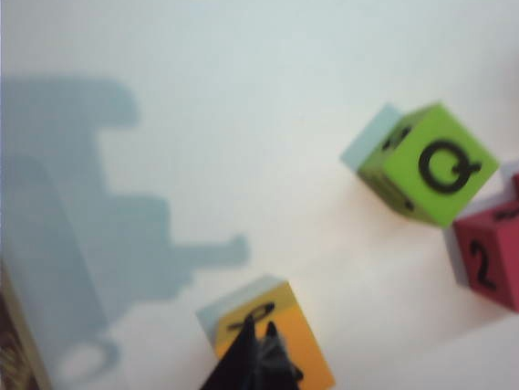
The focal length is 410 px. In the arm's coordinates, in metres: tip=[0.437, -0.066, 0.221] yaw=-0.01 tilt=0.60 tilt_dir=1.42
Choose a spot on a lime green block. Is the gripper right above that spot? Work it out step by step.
Lime green block: pixel (426, 170)
Where the gripper would land: (258, 252)
Gap right in the picture ≈ 0.091 m
Gap up in the picture ≈ 0.052 m
Picture right, in the arm's axes = (cos(yaw), sin(yaw)) = (cos(-0.01), sin(-0.01)) = (1.000, -0.010)
Picture up, in the arm's axes = (-sin(yaw), cos(yaw)) = (0.010, 1.000)
Move = gap right × picture right + gap up × picture up = 0.091 × (1.000, -0.010) + 0.052 × (0.010, 1.000) = (0.092, 0.051) m
Target = tip + move = (0.437, -0.066) + (0.092, 0.051) = (0.529, -0.015) m
Distance to move = √(0.092² + 0.051²) = 0.105 m
Lined up (within 0.02 m)? 0.105 ≥ 0.02, so no
